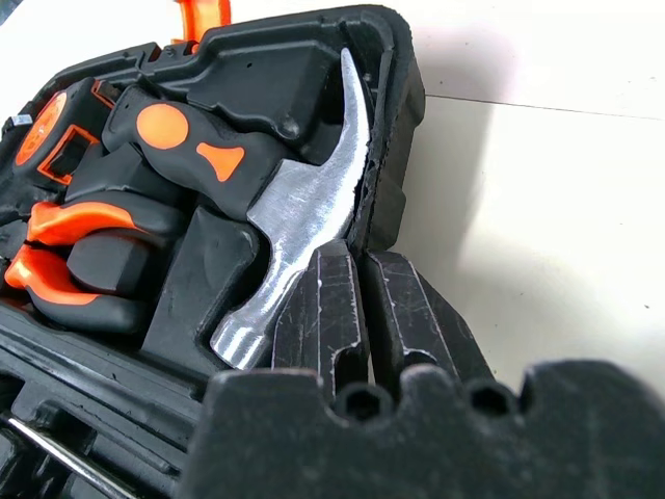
Range to the spot at pixel <40, 409>? Use centimeters. Tell me briefly.
It's roughly 13.8 centimeters from the lens.

What's the depth of the hammer at pixel <302, 209> in this frame? Use centimeters. Tell me briefly.
I'd estimate 11.3 centimeters.

How big is the depth gap between the spot at pixel <169, 218> and the spot at pixel <91, 414>? Use centimeters. Tell me briefly.
The spot at pixel <169, 218> sits 2.0 centimeters further back.

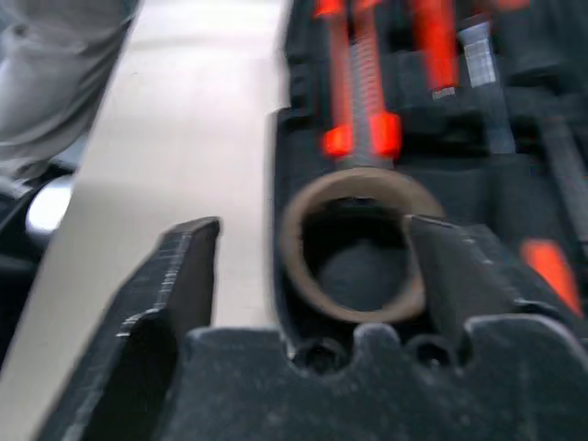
Range to the tape roll at pixel <354, 241>? Use centimeters. Tell me briefly.
It's roughly 12.9 centimeters from the lens.

What's the depth of the spot at pixel <205, 284> in this frame? Use centimeters. Tell me briefly.
I'd estimate 8.7 centimeters.

How big is the depth gap between the spot at pixel <367, 50> and the spot at pixel <462, 252>? Use centimeters. Tell me briefly.
The spot at pixel <367, 50> sits 9.7 centimeters further back.

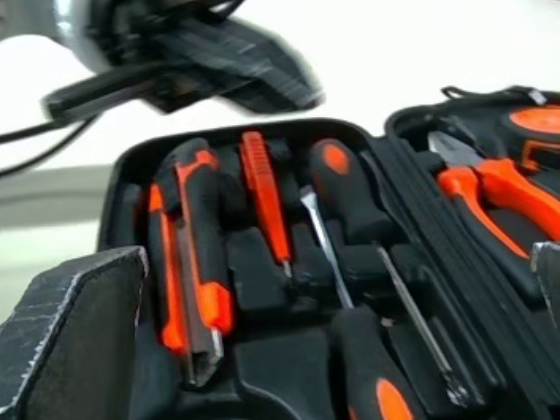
Range to the slim orange tester pen at pixel <264, 179>? Use centimeters. Tell me briefly.
It's roughly 31.1 centimeters from the lens.

What's the depth of the spot at pixel <149, 40> in this frame? Use centimeters. Tell me briefly.
I'd estimate 24.9 centimeters.

